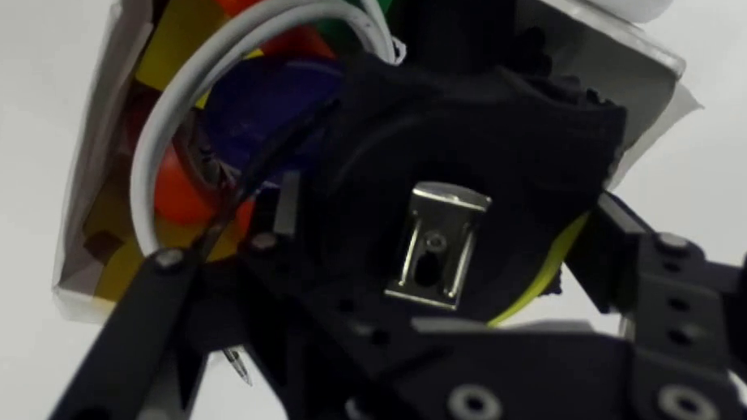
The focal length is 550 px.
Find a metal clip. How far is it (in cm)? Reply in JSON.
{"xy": [449, 204], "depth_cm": 13.5}
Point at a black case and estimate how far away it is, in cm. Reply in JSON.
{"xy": [530, 158], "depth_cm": 13.5}
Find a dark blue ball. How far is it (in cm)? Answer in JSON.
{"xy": [262, 106], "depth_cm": 19.7}
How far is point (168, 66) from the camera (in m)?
0.218
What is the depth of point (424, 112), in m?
0.132
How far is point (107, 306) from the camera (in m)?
0.222
